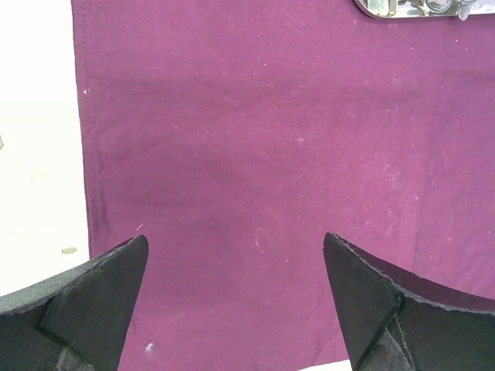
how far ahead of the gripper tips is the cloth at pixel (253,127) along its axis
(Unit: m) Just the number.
0.116
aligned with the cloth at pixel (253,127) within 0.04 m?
yes
